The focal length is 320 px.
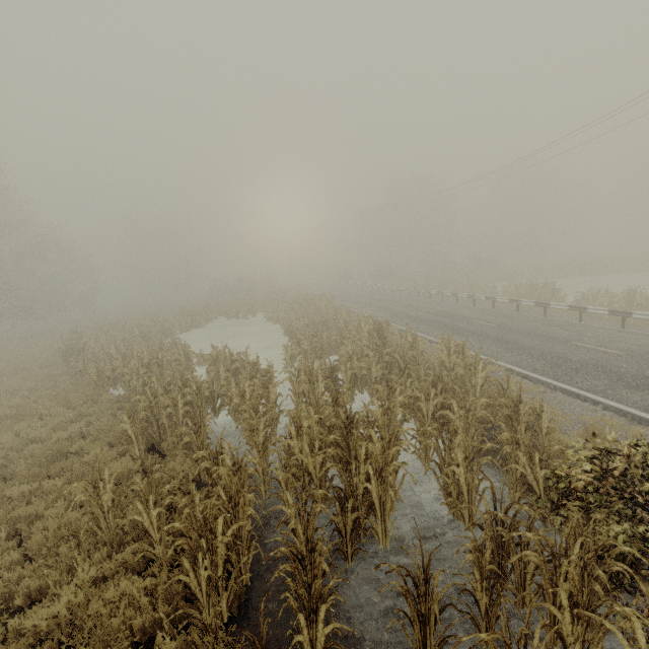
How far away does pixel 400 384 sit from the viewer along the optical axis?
9.24m

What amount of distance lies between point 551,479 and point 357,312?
21614mm

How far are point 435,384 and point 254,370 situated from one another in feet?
21.3

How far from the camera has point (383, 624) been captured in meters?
4.29

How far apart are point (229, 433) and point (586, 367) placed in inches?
454

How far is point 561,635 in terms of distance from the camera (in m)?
3.26

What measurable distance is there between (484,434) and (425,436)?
196 centimetres

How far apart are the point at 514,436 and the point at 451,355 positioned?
14.6 ft

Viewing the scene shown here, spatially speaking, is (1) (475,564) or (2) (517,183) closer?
(1) (475,564)

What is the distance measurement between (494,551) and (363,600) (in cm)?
195

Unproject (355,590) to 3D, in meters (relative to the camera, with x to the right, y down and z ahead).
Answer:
(0.45, 3.90, 4.76)

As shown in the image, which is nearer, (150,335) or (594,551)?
(594,551)

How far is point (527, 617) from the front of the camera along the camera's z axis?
8.91 ft

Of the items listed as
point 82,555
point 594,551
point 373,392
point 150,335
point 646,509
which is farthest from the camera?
point 150,335

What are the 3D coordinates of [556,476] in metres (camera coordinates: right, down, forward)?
(3.06, 2.00, 4.29)

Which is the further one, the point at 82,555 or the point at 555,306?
the point at 555,306

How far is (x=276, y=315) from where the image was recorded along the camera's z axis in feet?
88.3

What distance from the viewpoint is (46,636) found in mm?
4516

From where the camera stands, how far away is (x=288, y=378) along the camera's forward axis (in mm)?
10227

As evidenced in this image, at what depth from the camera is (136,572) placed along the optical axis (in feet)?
17.5

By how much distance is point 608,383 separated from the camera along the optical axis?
30.5 ft

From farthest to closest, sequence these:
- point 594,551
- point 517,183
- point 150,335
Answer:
point 517,183
point 150,335
point 594,551

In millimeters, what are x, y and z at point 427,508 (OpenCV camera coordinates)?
(1954, 3494, 6160)
